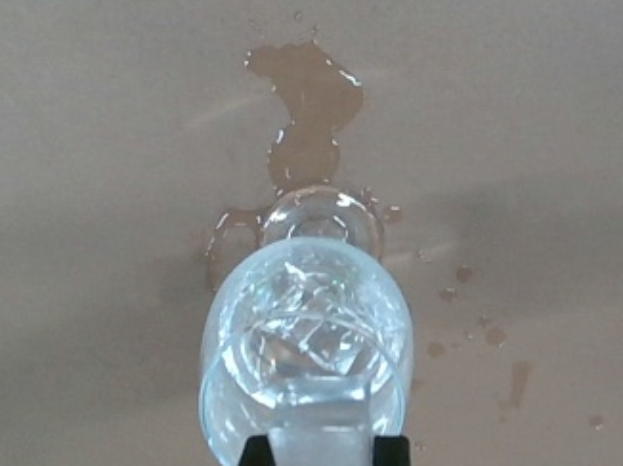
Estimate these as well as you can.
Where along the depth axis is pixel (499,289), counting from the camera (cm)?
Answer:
41.9
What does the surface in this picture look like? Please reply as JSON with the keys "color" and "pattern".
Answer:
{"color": "greyish brown", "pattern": "plain"}
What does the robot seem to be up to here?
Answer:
Handling a clear glass near a spill
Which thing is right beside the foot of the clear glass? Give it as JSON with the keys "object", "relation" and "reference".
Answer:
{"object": "puddle of liquid", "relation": "next to", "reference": "foot of the clear glass"}
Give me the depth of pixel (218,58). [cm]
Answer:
39.5
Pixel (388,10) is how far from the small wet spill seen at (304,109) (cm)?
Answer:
6.9
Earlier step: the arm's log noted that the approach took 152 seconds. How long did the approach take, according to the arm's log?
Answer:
The approach took 152 seconds.
